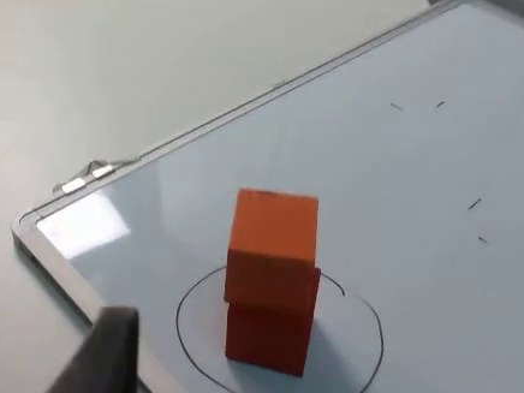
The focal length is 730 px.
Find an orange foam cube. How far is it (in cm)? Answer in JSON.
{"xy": [272, 248], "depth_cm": 41.3}
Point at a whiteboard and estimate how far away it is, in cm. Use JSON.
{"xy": [418, 136], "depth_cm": 65.2}
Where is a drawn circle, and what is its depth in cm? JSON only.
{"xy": [326, 388], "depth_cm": 45.9}
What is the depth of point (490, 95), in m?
0.700
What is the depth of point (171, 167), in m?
0.622
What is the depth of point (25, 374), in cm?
47.1
